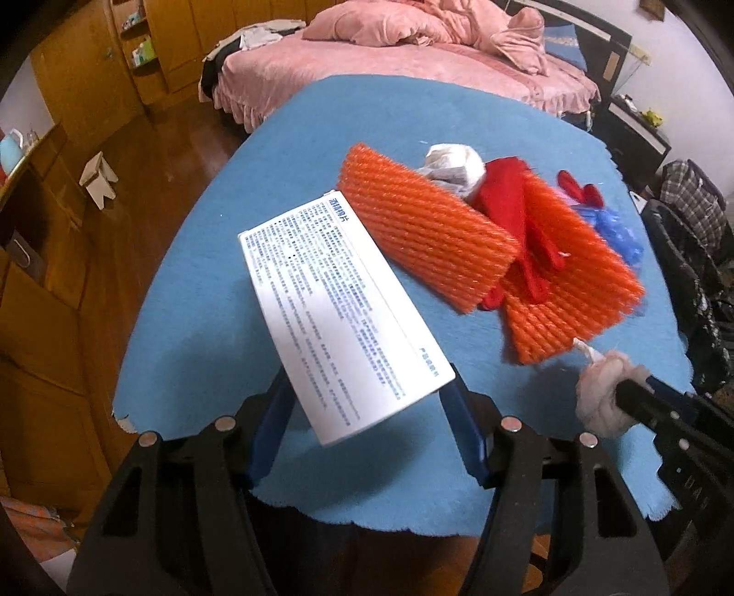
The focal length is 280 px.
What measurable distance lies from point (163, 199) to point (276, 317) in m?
1.389

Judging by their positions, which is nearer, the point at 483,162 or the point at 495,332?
the point at 495,332

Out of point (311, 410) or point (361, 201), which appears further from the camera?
point (361, 201)

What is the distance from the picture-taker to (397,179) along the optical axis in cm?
16.6

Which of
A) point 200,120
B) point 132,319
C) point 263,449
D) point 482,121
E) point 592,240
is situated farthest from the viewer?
point 200,120

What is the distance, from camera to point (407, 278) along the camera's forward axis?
0.652 feet

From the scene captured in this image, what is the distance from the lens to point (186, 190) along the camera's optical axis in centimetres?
101.8

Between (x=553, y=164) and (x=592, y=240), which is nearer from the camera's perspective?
(x=592, y=240)

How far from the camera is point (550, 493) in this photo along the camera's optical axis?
128mm

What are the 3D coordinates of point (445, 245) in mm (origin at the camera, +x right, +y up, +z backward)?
(46, 33, -164)

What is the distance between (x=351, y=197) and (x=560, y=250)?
0.149 meters

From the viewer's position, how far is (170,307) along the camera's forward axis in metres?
0.192

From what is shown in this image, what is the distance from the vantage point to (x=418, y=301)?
0.191m

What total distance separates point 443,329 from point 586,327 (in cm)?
9.9

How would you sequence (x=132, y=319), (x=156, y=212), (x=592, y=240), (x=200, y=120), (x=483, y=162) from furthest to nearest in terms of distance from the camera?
(x=200, y=120) > (x=156, y=212) > (x=132, y=319) > (x=483, y=162) > (x=592, y=240)

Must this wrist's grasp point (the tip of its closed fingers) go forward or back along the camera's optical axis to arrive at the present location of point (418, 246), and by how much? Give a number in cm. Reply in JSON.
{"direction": "forward", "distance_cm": 4.5}

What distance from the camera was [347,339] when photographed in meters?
0.100

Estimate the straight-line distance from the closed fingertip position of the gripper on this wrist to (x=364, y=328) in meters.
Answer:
0.038

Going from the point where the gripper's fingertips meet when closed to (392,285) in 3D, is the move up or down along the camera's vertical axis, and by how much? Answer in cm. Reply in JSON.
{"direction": "up", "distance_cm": 4.1}

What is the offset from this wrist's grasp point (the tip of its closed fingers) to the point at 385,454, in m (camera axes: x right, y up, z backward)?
(0.010, -0.055, -0.018)

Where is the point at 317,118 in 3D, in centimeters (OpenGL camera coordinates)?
(-6.9, 24.6, -31.7)

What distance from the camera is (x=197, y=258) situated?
0.698 ft

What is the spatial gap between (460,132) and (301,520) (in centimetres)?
42.4

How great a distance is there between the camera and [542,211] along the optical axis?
16.2 cm

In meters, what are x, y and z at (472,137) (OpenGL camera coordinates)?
(0.131, 0.208, -0.297)

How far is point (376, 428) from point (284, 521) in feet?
0.293
